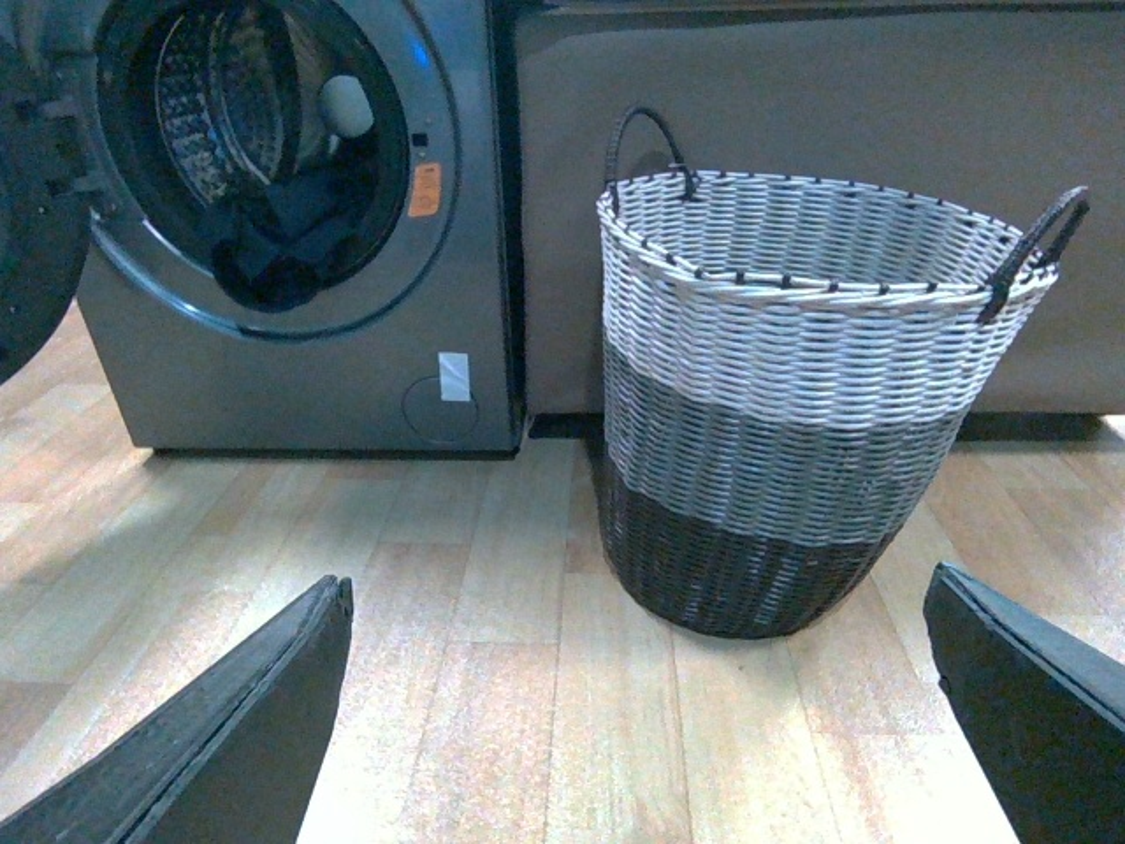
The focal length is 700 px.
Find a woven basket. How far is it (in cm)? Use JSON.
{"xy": [811, 329], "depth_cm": 56.4}
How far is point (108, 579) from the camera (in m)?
0.889
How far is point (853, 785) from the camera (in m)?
0.645
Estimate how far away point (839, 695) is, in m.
0.735
